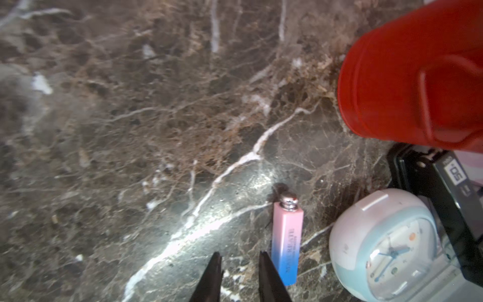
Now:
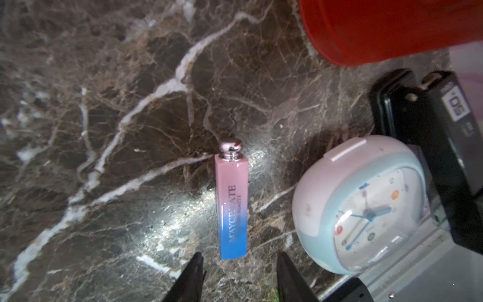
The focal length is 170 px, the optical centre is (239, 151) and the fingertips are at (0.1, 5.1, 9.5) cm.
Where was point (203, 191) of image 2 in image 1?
[262, 230]
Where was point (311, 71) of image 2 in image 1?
[344, 142]
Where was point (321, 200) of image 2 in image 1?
[356, 241]
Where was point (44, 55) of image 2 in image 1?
[176, 141]
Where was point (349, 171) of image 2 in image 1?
[377, 220]
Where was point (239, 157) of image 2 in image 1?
[296, 208]
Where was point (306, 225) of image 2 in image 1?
[344, 260]
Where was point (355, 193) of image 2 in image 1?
[383, 237]
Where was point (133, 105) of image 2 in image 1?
[224, 170]
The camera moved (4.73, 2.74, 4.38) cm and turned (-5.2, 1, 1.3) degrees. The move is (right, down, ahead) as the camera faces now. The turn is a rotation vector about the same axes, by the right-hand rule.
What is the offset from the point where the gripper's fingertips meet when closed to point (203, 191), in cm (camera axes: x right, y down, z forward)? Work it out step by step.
Same point in image 1: (262, 230)
Lens distortion: small
Without the rotation = (262, 230) rotated by (5.2, -1, -1.3) degrees = (260, 211)
Disparity in x = 260 - 203 = 57 px
Pixels from centre = 260 - 239 = 21 px
Depth = (focal length * move right - pixels from centre * move ahead) / disparity = (170 * 4.73 - 21 * 4.38) / 57 = (804.1 - 91.98) / 57 = 712.12 / 57 = 12.5 cm
Right of the camera: about -2.7 cm
Down from the camera: about 2.7 cm
From the fingertips = (right, down, depth) - fingertips = (-2.7, 2.7, 12.5) - (0.1, 5.1, 9.5) = (-2.8, -2.4, 3.0) cm
Between the fingers? no
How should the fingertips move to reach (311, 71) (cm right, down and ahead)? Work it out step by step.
Same point in image 1: (344, 142)
Lens distortion: small, but non-square pixels can throw off triangulation
Depth by eye: about 12.1 cm
Right of the camera: about 5.1 cm
Down from the camera: about -5.3 cm
From the fingertips = (right, down, depth) - fingertips = (5.1, -5.3, 12.1) - (0.1, 5.1, 9.5) = (5.0, -10.4, 2.6) cm
Between the fingers? no
